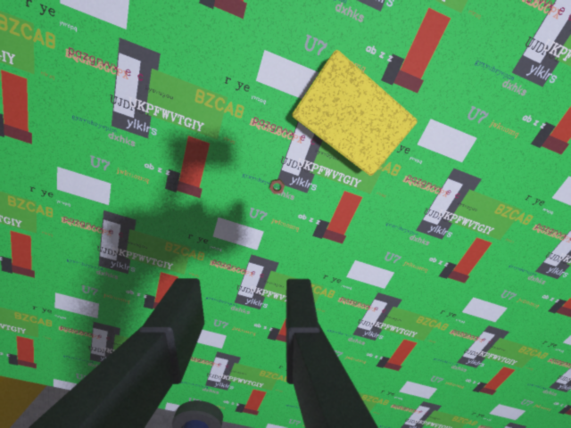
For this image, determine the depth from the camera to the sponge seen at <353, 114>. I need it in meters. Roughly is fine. Estimated at 0.24 m.
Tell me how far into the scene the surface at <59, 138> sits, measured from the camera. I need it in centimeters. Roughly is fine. 28 cm from the camera.
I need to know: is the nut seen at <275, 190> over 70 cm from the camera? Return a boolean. False
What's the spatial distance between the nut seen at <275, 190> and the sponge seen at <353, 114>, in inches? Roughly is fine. Roughly 5 in.
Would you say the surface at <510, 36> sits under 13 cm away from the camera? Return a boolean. False
